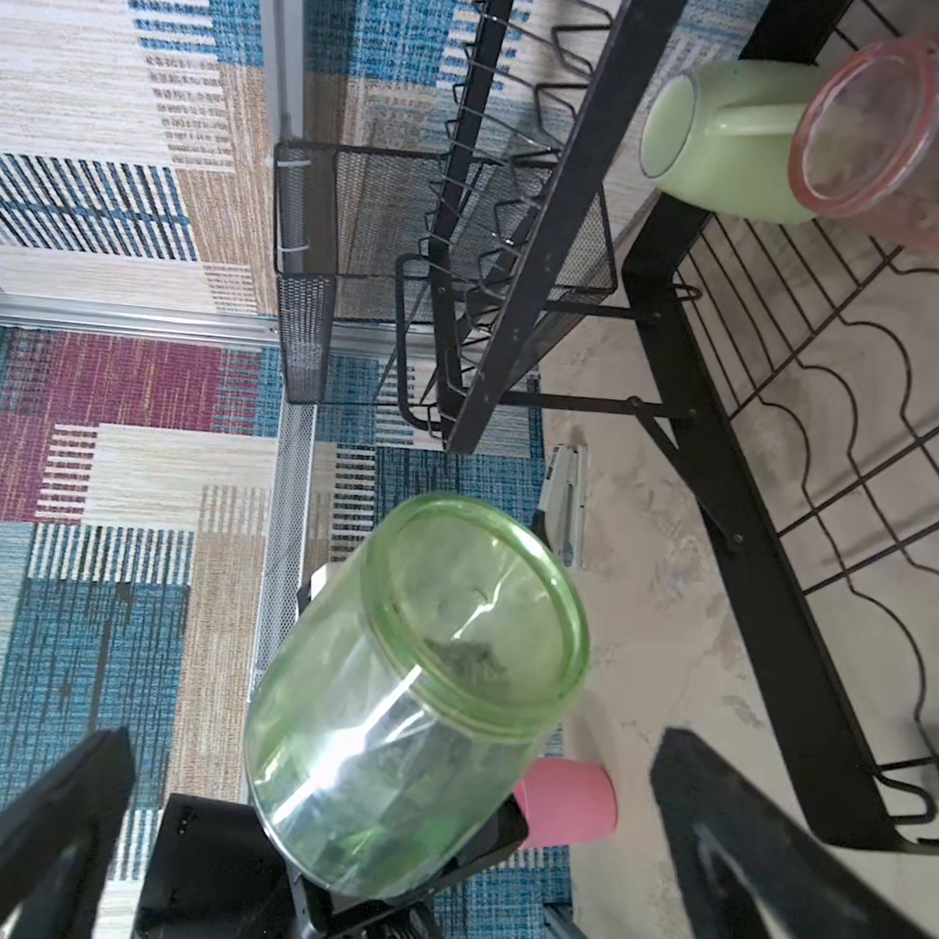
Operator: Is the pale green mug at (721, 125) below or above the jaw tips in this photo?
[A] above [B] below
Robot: [A] above
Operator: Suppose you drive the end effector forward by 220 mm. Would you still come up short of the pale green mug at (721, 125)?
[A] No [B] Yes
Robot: [B] Yes
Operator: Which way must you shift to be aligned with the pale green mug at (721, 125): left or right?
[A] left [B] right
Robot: [B] right
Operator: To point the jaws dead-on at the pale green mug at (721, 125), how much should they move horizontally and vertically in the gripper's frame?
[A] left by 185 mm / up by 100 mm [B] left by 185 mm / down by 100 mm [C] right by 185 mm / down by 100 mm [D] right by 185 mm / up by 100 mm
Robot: [D] right by 185 mm / up by 100 mm
